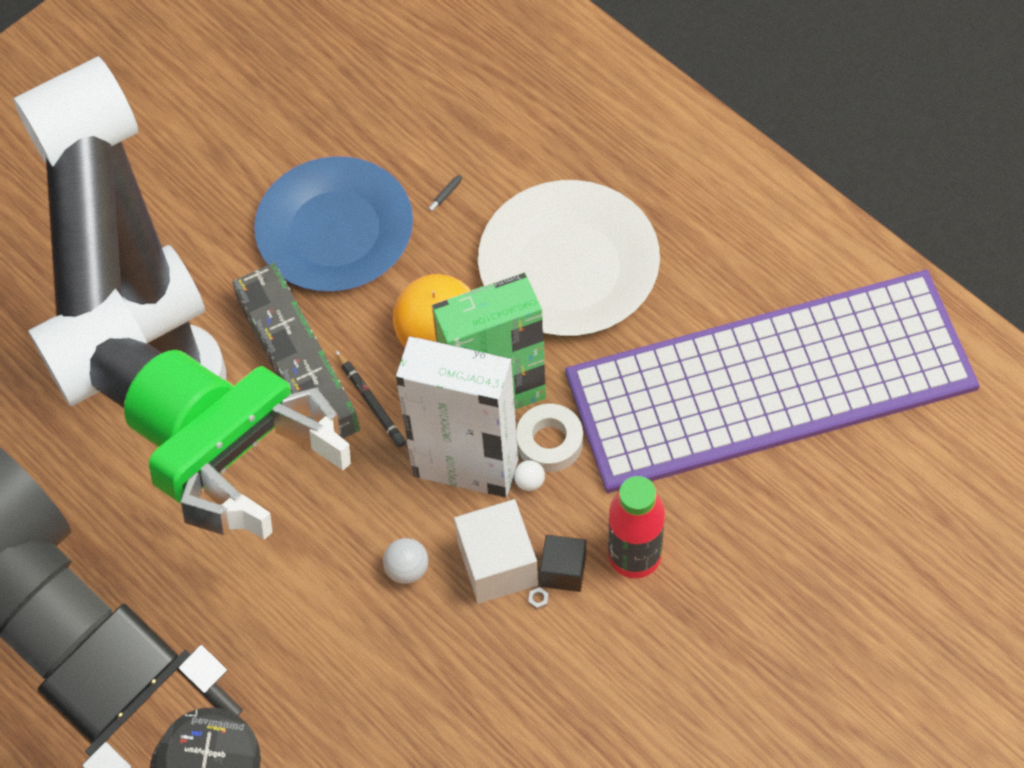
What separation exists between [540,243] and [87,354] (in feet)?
1.86

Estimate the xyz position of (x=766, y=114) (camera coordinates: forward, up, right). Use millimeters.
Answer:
(2877, 369, 349)

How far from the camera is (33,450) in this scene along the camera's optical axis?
1939 millimetres

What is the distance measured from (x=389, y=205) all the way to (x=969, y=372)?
1.883 feet

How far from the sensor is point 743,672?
5.954 feet

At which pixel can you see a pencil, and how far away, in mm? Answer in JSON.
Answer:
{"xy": [372, 401], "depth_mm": 1940}

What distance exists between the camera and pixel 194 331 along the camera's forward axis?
195.2cm

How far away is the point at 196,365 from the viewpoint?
1.57 m

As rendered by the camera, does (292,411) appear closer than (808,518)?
Yes

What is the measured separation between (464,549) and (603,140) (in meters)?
0.48

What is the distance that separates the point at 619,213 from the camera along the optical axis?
2.02 meters

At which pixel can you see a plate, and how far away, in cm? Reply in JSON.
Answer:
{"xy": [574, 253], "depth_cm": 201.4}

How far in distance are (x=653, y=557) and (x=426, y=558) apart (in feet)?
0.65

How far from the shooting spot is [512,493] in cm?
190.2

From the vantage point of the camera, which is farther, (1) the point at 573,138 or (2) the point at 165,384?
(1) the point at 573,138

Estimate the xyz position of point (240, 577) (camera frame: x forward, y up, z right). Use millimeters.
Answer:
(1872, -173, -242)

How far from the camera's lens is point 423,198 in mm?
2054

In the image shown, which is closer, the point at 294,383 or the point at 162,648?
the point at 162,648

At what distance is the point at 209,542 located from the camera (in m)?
1.89
